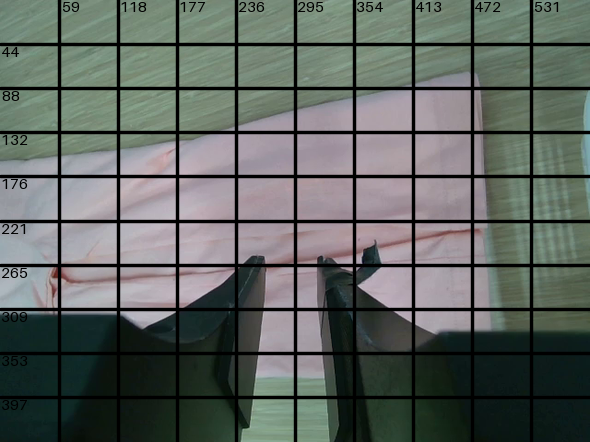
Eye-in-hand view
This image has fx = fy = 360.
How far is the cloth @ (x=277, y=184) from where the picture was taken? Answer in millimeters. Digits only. 298
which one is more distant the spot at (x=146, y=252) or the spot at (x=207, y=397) spot at (x=146, y=252)
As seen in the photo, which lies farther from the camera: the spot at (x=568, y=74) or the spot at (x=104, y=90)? spot at (x=104, y=90)
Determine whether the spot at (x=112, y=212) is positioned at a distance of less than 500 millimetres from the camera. yes
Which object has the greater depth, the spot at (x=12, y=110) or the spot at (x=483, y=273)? spot at (x=12, y=110)
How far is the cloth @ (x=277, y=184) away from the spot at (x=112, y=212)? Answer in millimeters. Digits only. 175
